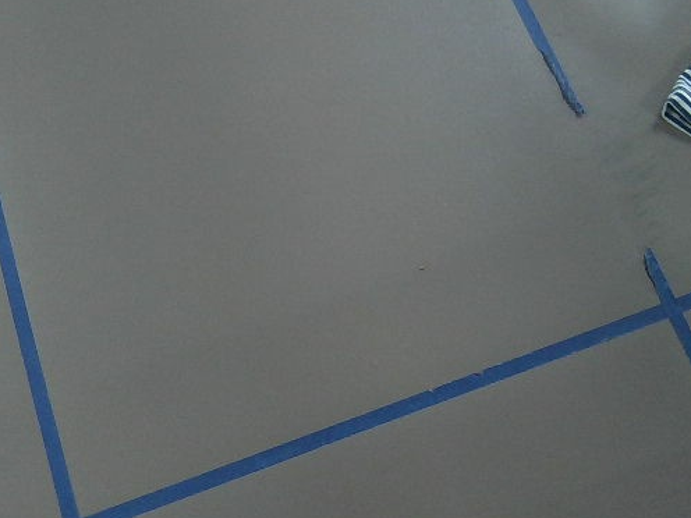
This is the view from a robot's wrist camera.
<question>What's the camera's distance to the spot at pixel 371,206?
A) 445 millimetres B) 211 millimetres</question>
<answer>A</answer>
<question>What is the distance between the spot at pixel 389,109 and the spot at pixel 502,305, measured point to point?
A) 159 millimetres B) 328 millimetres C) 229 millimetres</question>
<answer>A</answer>
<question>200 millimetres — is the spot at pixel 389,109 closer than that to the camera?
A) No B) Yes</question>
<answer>A</answer>
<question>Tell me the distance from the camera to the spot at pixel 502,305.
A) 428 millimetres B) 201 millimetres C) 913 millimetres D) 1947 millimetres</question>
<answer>A</answer>
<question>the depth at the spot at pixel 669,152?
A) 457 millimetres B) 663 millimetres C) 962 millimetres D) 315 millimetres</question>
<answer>A</answer>
